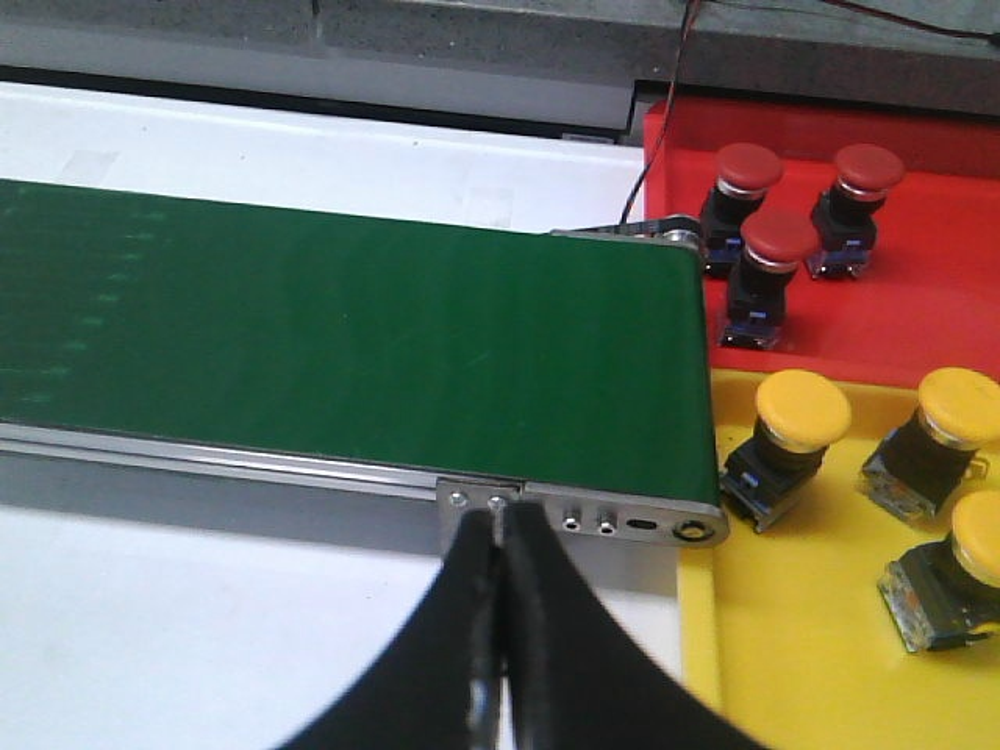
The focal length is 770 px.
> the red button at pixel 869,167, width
About 3.5 centimetres.
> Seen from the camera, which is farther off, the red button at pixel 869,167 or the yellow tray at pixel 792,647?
The red button.
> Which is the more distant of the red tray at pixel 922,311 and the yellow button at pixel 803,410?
The red tray.
